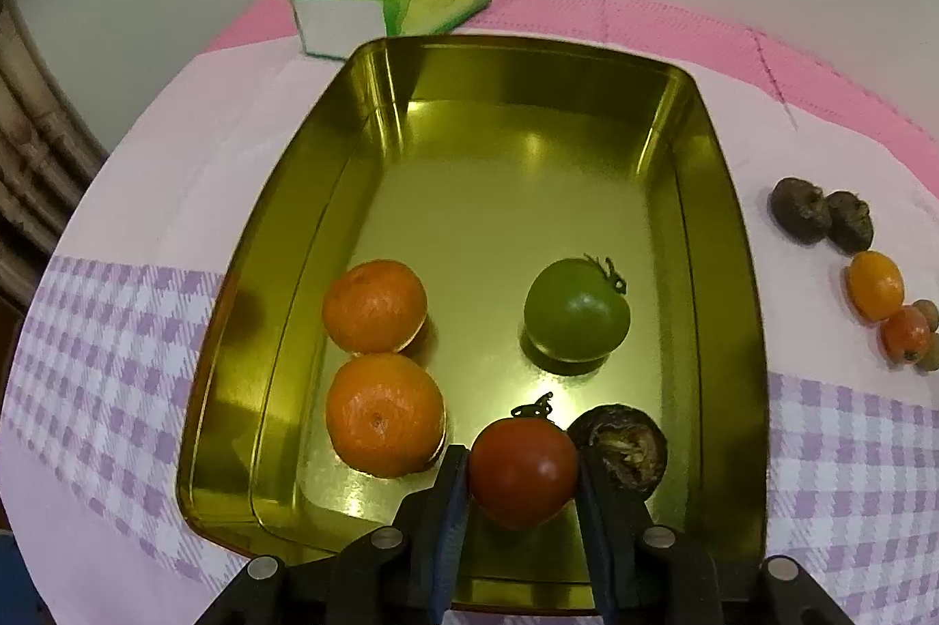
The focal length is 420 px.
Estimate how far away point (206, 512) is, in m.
0.099
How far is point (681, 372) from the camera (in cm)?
16.5
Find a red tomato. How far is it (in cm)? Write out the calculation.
Location: (524, 467)
Endpoints: (468, 473), (577, 473)
Apparent size = 577 − 468 = 109 px
Physical size ≈ 2.9 cm
Distance from the camera = focal length × physical size / apparent size = 420 × 2.9 / 109 = 11.2 cm
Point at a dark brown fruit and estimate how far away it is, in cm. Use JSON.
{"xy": [797, 205], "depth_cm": 18.4}
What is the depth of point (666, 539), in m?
0.076
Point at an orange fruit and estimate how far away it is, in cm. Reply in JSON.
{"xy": [384, 409], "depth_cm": 12.0}
